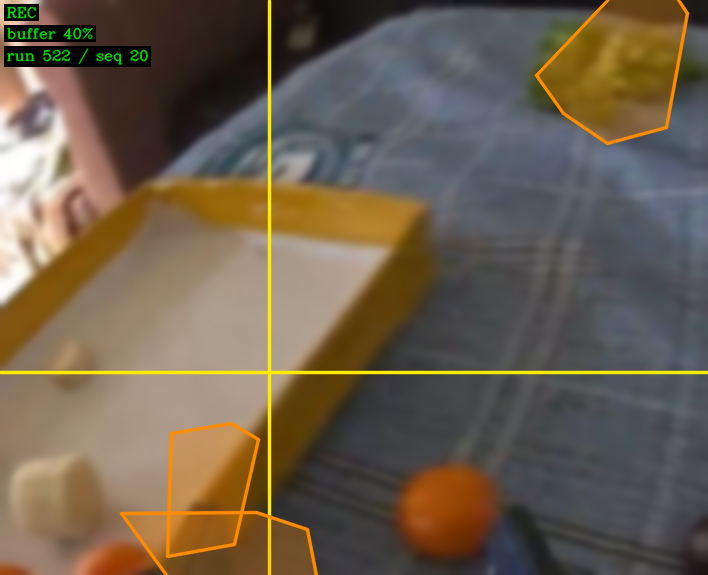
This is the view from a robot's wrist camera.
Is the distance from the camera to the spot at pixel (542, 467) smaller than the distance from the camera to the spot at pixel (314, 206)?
yes
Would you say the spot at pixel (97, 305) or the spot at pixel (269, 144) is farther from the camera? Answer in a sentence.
The spot at pixel (269, 144) is deeper.
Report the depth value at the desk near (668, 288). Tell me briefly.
Roughly 281 mm from the viewpoint.
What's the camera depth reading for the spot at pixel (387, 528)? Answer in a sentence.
Its depth is about 220 mm.
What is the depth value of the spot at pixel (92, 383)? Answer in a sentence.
The spot at pixel (92, 383) sits about 323 mm away.
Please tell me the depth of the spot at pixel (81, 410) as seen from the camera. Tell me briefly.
Close to 308 mm.
